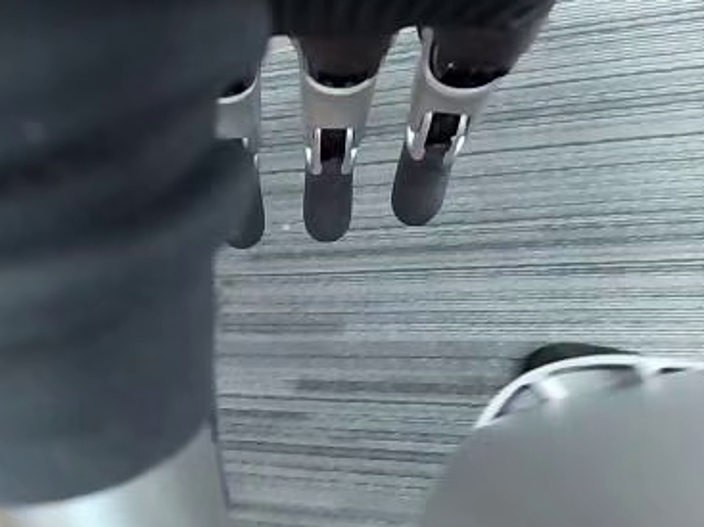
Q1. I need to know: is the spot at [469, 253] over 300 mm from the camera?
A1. Yes

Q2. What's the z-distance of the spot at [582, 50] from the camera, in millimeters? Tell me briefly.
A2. Maybe 646 mm.

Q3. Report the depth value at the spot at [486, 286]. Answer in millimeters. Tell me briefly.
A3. I'd say 612 mm.

